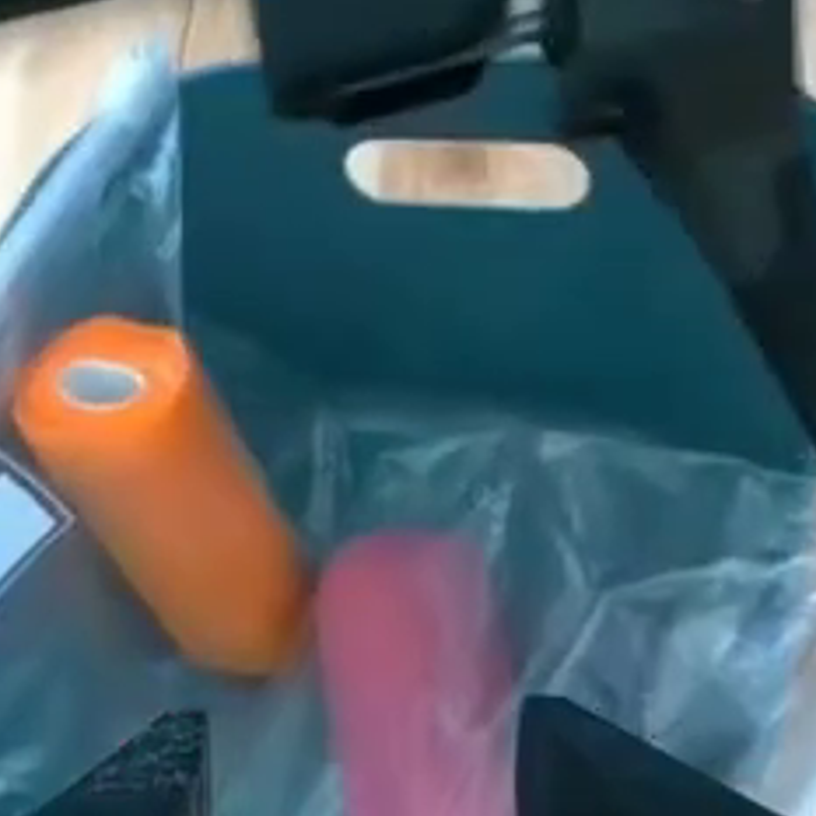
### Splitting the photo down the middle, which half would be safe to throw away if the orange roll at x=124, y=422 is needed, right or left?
right

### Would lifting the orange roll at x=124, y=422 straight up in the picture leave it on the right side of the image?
no

